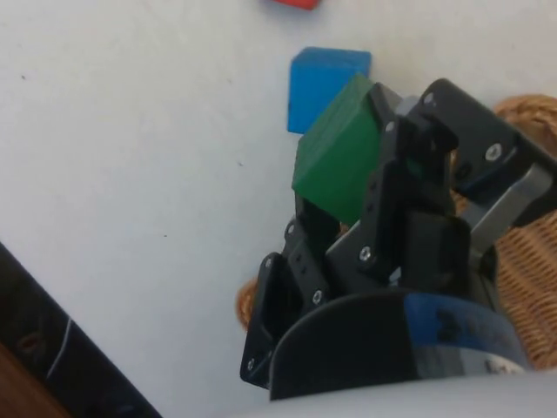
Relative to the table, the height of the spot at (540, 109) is 5.6 cm.
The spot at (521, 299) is 1.5 cm above the table.
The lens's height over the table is 39.5 cm.
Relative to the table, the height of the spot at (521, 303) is 1.6 cm.
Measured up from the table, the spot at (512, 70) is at 0.0 cm.
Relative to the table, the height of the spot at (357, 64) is 3.8 cm.
